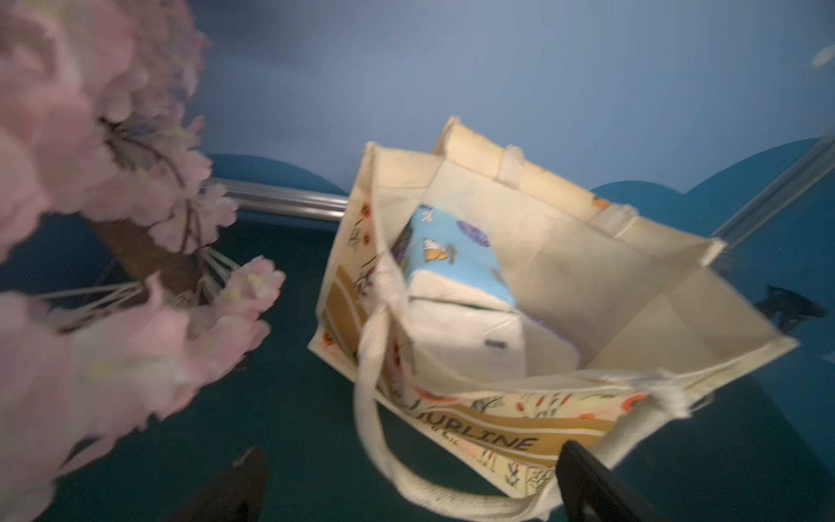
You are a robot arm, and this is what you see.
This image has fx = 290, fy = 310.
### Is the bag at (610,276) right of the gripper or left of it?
Right

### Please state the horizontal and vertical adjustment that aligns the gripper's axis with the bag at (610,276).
19.9 cm to the right; 4.9 cm down

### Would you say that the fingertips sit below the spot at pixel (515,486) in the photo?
No

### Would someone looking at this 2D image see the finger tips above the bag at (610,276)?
No

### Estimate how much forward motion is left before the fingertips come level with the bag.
19.9 cm

